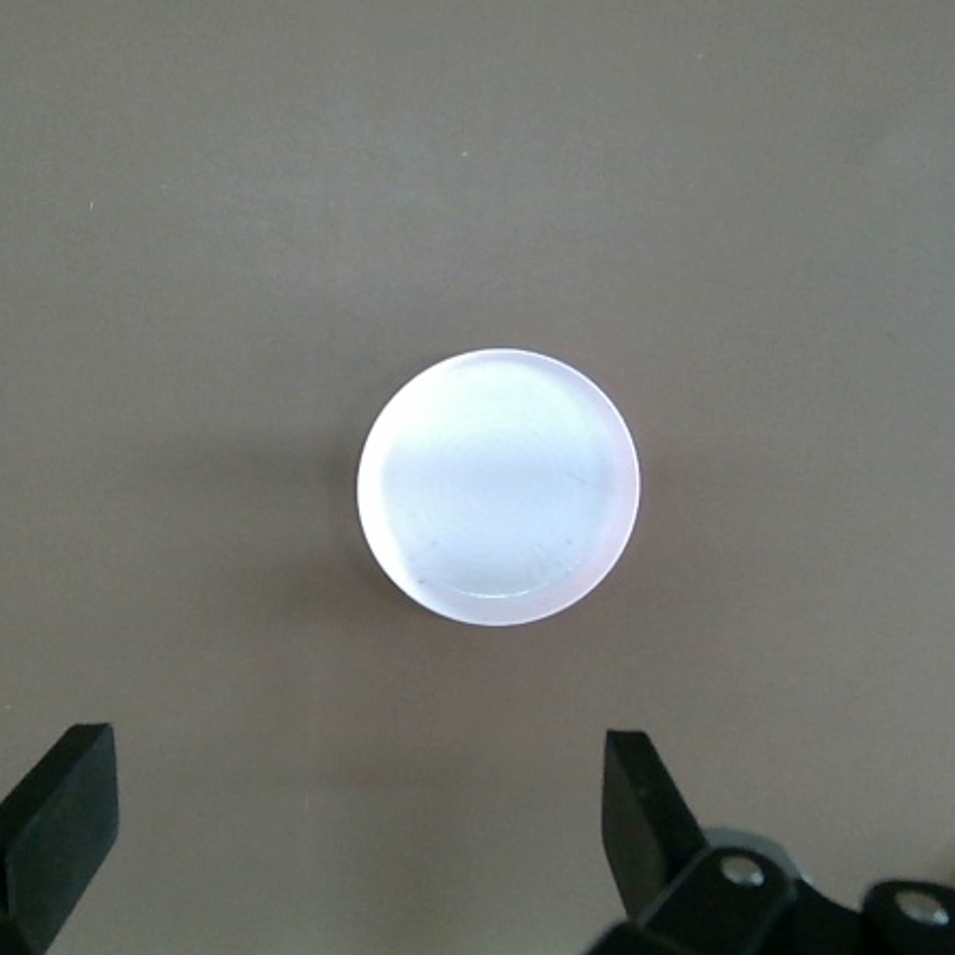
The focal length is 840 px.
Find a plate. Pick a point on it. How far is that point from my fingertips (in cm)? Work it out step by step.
Where the fingertips would meet: pixel (367, 749), depth ≈ 16.4 cm
Plate: pixel (500, 480), depth ≈ 56.4 cm
Forward = object depth - fingertip depth = 56.4 - 16.4 = 40.0 cm
Right of the fingertips ≈ 6.3 cm
Down from the fingertips ≈ -3.7 cm
Straight-line distance = sqrt(forward^2 + right^2 + down^2) = sqrt(40.0^2 + 6.3^2 + (-3.7)^2) = 40.7 cm
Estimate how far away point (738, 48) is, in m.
0.52
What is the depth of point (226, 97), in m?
0.52
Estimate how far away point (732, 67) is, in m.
0.53
